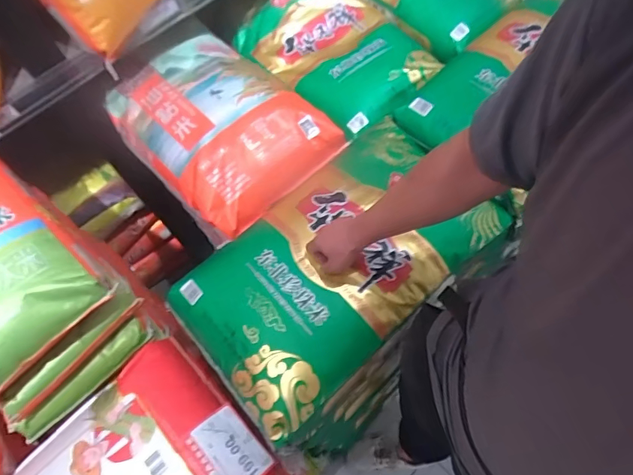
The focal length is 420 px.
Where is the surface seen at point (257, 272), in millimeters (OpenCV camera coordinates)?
(-112, 66, 798)

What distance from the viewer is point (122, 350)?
2.724 feet

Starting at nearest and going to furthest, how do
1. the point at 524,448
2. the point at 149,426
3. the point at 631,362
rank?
the point at 631,362, the point at 524,448, the point at 149,426

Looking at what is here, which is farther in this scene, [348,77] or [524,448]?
[348,77]

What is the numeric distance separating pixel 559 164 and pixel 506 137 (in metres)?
0.09

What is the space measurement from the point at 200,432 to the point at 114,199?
0.73m

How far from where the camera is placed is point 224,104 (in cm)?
90.8

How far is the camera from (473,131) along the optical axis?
1.368 ft

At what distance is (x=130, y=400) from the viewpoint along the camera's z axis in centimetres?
74.6

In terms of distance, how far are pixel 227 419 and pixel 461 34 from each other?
1075 millimetres

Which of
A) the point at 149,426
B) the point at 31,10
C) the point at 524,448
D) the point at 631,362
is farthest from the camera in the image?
the point at 31,10

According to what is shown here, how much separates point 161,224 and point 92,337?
646 mm

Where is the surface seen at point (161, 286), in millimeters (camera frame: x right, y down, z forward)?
(-583, 184, 1588)

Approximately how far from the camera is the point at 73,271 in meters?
0.71

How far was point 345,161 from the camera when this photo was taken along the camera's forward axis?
909 millimetres

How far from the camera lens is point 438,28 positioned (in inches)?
44.39

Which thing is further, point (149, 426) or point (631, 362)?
point (149, 426)

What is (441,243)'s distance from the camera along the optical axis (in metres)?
0.83

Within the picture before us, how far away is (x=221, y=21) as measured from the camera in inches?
45.25

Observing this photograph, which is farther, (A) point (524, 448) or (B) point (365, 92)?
(B) point (365, 92)

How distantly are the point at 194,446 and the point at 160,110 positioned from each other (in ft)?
2.24

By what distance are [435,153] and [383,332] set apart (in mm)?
387

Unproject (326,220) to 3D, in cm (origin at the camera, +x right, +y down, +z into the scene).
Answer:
(1.9, -3.3, 83.5)
